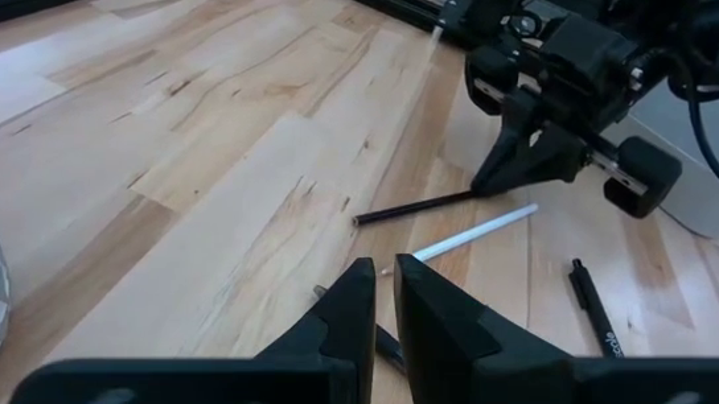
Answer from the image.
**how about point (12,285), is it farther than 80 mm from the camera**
yes

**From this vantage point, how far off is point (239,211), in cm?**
26.6 cm

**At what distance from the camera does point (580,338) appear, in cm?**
28.2 cm

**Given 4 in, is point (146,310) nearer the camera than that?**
no

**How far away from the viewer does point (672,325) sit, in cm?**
31.9 cm

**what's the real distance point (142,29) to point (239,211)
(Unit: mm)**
237 mm

